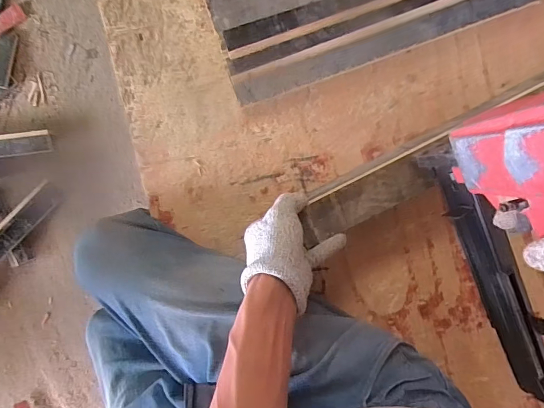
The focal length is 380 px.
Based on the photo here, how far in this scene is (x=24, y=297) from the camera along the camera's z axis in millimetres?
1224

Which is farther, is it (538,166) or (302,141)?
(302,141)

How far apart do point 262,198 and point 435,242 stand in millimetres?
232

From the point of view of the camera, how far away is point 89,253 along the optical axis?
473mm

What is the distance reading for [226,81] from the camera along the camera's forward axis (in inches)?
19.02

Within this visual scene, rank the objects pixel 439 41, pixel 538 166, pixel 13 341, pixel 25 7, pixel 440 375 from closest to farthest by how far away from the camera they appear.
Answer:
pixel 538 166 < pixel 440 375 < pixel 439 41 < pixel 25 7 < pixel 13 341

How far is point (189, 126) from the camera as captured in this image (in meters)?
0.49

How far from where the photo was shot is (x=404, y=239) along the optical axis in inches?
19.43

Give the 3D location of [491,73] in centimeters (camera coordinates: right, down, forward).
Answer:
(26.0, -15.4, 45.7)

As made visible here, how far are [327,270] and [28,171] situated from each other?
104.1cm

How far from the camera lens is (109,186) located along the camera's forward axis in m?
1.19

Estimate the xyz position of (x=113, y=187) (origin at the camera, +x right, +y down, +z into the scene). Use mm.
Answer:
(-494, -50, 1189)

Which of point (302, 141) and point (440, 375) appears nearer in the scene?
point (440, 375)

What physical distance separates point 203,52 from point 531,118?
1.214ft

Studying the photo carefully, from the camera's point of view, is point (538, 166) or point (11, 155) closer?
point (538, 166)

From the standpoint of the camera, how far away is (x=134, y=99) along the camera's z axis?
0.49m

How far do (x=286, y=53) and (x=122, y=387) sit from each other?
500mm

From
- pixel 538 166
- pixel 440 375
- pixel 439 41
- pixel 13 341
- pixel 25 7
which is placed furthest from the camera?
pixel 13 341

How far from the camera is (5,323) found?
123.5cm

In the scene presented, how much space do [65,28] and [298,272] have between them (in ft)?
3.66

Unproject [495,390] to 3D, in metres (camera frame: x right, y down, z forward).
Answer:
(0.300, 0.251, 0.506)

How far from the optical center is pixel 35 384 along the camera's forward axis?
1.25 m

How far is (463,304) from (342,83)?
32.5cm
